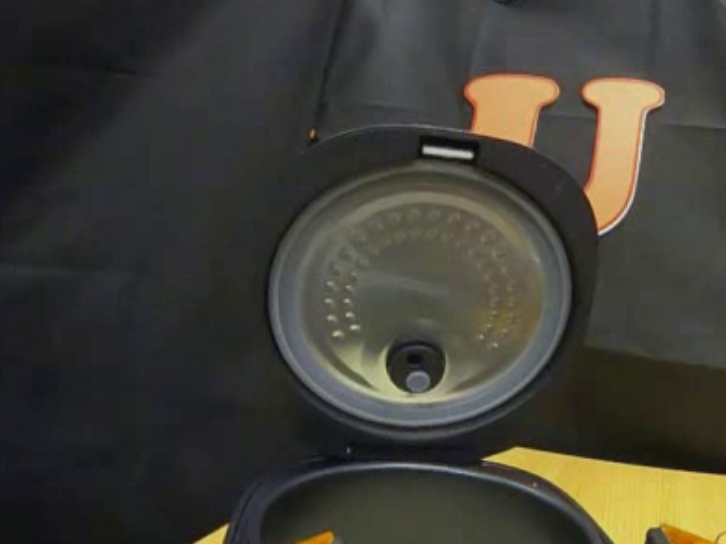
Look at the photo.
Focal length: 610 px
nearest pick (pixel x=142, y=125, pixel x=704, y=93)	pixel x=704, y=93
range to pixel x=303, y=268 (meters)	0.36
pixel x=303, y=268 distance from pixel x=142, y=125 (meters)	0.66
pixel x=314, y=498 z-depth (meters)	0.34
estimated depth of pixel x=331, y=270 (meters)	0.37
pixel x=132, y=517 depth (meters)	0.89
depth reading for pixel x=582, y=429 (meters)	0.78
pixel x=132, y=517 to pixel x=704, y=93 dist (meters)	1.18
